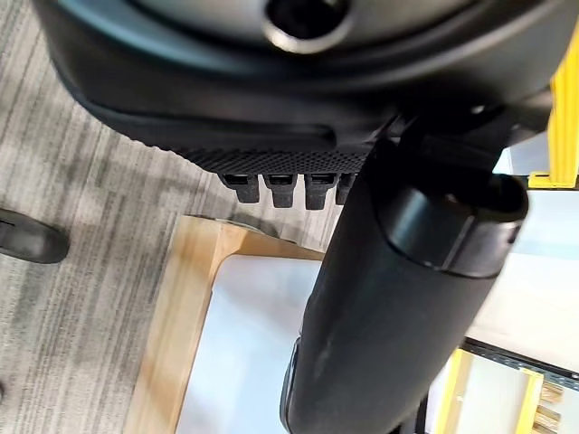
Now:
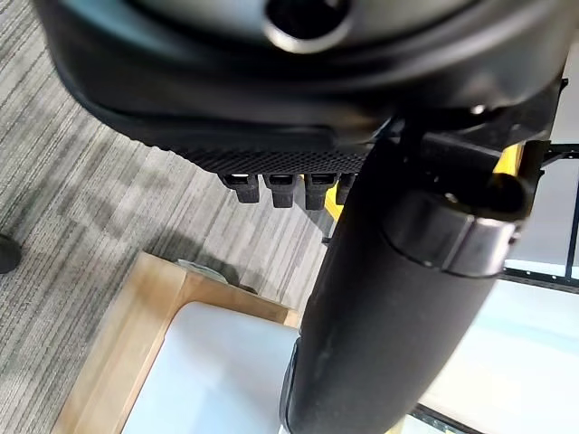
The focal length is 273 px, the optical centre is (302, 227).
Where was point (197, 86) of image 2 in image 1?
on the gripper
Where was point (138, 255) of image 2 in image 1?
[178, 218]
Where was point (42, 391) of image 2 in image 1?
[120, 347]
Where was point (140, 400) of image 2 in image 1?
[201, 346]
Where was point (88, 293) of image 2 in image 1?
[141, 259]
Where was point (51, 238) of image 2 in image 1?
[96, 210]
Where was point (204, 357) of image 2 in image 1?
[249, 301]
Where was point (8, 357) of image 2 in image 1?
[85, 321]
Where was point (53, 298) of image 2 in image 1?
[112, 266]
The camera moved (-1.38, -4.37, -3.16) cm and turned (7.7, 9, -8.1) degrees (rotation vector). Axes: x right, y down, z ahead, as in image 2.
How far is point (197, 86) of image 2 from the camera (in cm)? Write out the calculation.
In image 1: it moves with the camera, so can't triangulate
Depth ≈ 4.9 cm
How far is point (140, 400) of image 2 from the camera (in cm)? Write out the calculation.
In image 1: (201, 346)
Lens distortion: small
Without the rotation = (201, 346) rotated by (-7.7, -9, 8.1) degrees = (117, 383)
Shift in x = 117 - 140 = -23 px
Pixels from centre = 117 - 302 = -185 px
Depth = (focal length · move right - pixels from centre · move ahead) / shift = (273 · (-1.38) - (-185) · (-3.16)) / (-23) = (-376.74 - 584.6) / (-23) = -961.34 / (-23) = 41.8 cm
